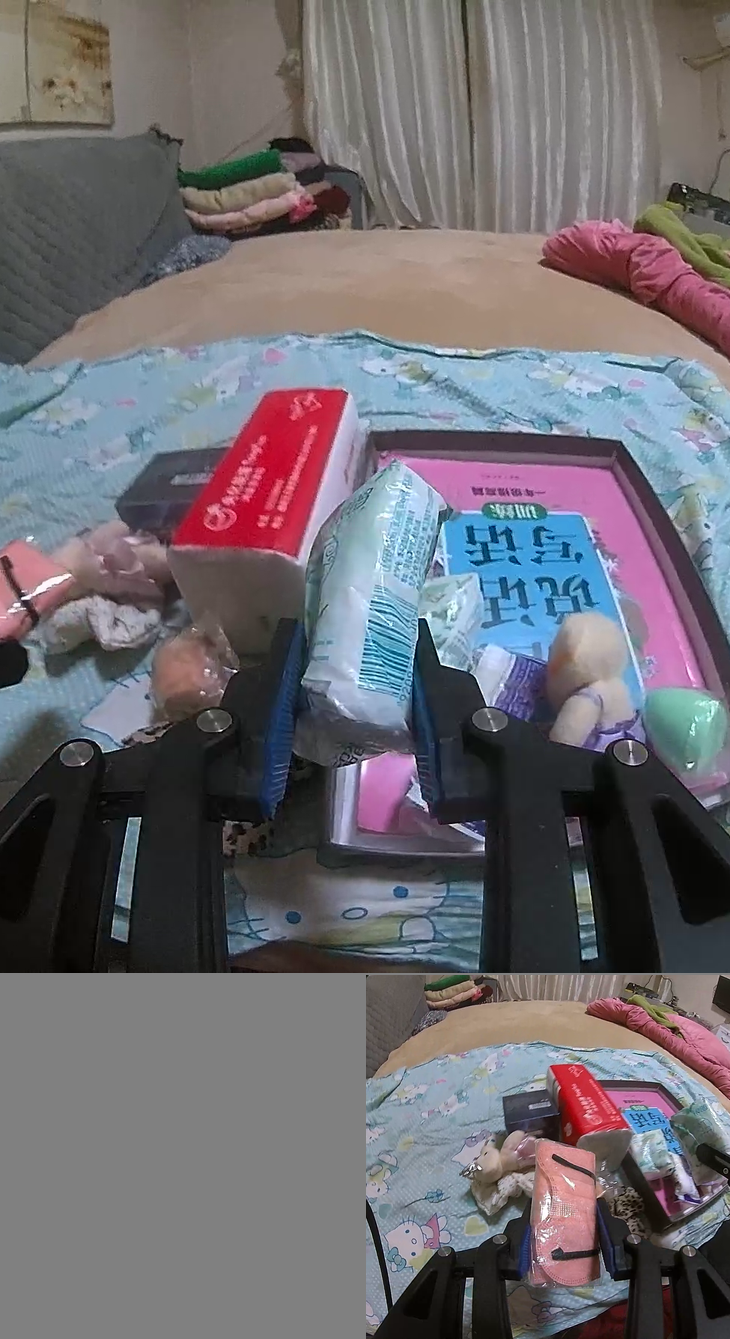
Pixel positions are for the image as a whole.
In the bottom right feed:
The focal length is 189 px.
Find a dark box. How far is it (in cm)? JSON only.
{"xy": [530, 1116], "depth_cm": 24.1}
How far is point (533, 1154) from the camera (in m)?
0.222
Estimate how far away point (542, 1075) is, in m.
0.425
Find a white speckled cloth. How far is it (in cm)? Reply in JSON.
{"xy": [505, 1188], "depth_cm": 20.1}
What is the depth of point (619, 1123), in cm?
21.7
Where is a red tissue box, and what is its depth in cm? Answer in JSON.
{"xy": [585, 1106], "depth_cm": 23.1}
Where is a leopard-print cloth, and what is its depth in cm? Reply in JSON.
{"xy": [627, 1203], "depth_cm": 23.1}
